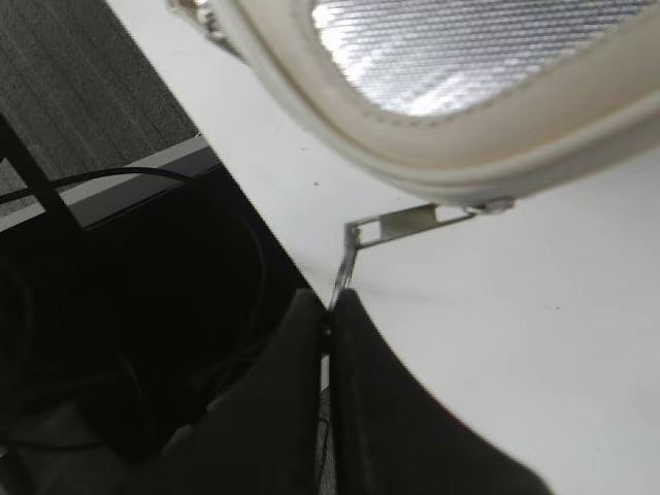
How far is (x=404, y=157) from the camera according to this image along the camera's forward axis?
109 millimetres

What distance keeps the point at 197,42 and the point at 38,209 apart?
288mm

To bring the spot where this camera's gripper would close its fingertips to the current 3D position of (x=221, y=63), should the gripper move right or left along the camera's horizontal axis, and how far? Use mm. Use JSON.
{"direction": "left", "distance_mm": 58}

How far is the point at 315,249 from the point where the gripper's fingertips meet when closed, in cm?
14.7

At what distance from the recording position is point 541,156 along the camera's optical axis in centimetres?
9.9

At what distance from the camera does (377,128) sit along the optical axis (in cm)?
11.0

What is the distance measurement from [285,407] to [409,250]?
0.181 meters

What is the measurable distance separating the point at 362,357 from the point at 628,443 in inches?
7.93

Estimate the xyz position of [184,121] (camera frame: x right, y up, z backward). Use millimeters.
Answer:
(-351, 255, -1201)

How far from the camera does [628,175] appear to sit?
0.691 feet

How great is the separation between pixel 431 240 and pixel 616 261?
7.8cm

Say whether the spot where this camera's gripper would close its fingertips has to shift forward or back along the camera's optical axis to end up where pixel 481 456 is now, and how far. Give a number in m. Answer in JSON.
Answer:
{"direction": "back", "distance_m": 0.060}

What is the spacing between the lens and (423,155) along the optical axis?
4.22 inches

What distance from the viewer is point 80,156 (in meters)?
1.337

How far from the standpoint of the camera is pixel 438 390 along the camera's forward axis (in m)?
0.255

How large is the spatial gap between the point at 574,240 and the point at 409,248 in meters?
0.073

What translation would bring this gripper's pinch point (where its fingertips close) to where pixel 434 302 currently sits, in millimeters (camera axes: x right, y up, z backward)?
(51, -11, -127)

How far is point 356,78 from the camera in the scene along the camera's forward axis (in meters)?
0.111

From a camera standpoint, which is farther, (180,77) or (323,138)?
(180,77)

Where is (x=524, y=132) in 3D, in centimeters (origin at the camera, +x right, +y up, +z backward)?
(3.7, 1.9, -9.8)

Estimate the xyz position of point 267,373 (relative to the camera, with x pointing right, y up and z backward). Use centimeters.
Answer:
(-1.1, -2.4, -8.3)

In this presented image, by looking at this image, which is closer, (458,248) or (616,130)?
(616,130)

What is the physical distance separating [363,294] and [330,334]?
156mm

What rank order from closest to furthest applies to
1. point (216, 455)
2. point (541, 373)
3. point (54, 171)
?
point (216, 455), point (541, 373), point (54, 171)

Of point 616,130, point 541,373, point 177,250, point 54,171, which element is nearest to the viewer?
point 616,130

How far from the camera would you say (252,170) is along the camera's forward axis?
0.897ft

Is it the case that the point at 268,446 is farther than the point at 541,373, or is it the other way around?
the point at 541,373
